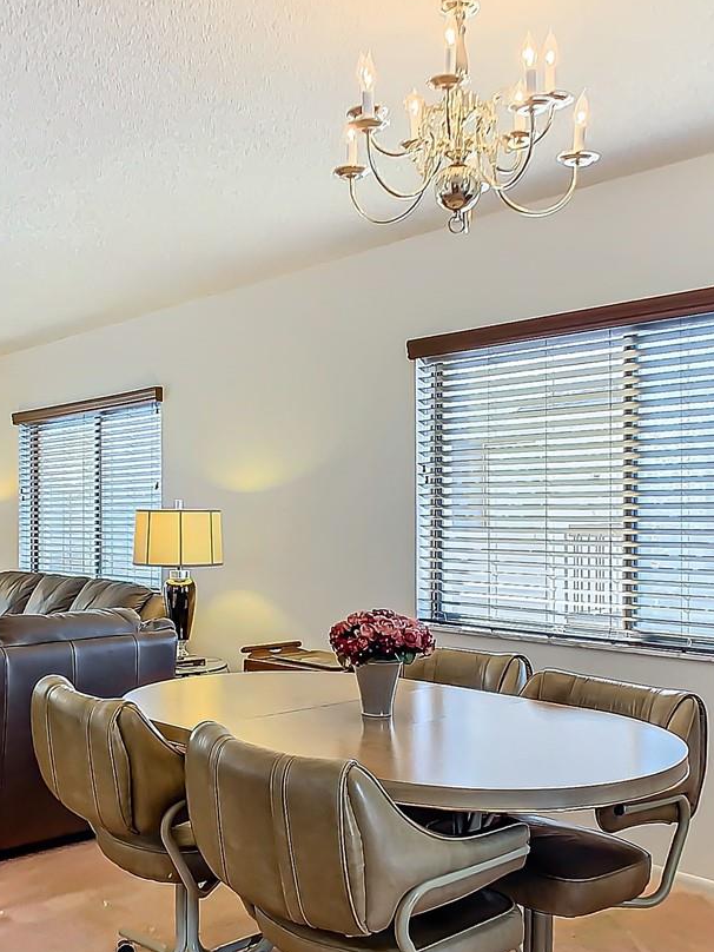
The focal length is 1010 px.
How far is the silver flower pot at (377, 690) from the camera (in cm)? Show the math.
Edge pixels: (377, 661), (377, 719)
Actual span ~ 14.6 cm
Span in the image = 719 - 661 = 58 px
Depth = focal length * actual span / span in the image = 1010 * 14.6 / 58 = 254.2 cm
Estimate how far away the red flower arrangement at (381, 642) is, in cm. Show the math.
Edge pixels: (328, 642), (432, 633)
Actual span ~ 26.2 cm
Span in the image = sqrt((432 - 328)**2 + (642 - 633)**2) = 104 px
Depth = focal length * actual span / span in the image = 1010 * 26.2 / 104 = 254.4 cm
